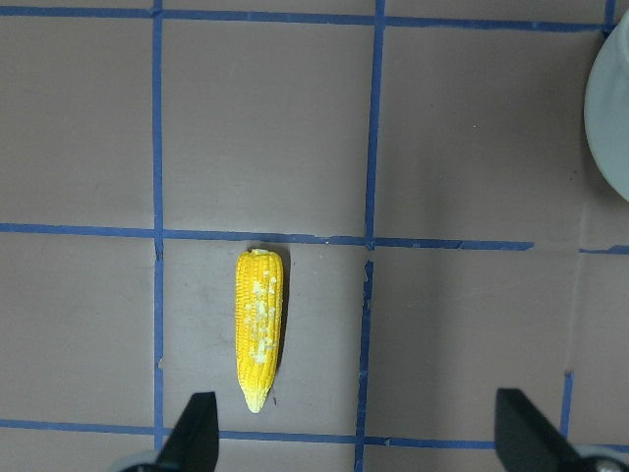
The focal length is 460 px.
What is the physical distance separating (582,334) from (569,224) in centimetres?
12.9

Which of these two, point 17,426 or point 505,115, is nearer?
point 505,115

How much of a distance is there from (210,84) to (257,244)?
18.3 centimetres

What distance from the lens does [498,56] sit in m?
0.49

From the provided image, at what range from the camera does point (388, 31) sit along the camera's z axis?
48.8 centimetres

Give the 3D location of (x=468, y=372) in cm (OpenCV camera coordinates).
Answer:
(17.6, 15.7, 53.1)

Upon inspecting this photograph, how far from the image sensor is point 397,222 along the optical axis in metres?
0.51

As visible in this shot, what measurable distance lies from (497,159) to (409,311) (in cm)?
19.5

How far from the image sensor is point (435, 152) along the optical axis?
1.648ft

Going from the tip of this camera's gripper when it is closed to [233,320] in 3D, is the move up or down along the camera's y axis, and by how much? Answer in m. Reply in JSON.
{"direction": "down", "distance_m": 0.038}

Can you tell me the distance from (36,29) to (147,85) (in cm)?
13.4

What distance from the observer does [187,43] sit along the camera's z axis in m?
0.49

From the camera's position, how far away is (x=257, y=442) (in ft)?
1.79

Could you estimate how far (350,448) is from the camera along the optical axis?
0.55 m

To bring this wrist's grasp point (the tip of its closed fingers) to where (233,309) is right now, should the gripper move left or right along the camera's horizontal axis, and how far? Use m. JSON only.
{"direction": "left", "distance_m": 0.109}

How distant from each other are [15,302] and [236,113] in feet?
1.11

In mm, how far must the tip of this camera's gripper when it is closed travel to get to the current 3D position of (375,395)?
401

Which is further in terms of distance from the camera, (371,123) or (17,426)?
(17,426)

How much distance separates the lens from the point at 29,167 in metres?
0.51

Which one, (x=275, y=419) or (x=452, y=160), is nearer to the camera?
(x=452, y=160)

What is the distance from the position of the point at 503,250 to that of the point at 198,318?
14.08 inches

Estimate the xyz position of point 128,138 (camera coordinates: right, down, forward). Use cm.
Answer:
(-20.9, -11.1, 50.5)

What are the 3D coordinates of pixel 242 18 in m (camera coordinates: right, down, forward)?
(-0.080, -0.236, 0.489)

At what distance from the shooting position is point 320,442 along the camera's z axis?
1.787ft

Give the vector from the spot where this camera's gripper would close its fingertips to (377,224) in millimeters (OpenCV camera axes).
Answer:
(56, -72, 353)
